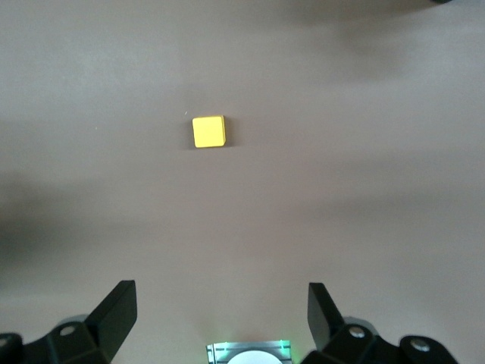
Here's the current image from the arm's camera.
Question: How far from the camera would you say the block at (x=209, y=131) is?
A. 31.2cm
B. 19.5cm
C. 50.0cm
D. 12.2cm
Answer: C.

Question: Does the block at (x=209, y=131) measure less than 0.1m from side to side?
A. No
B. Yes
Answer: B.

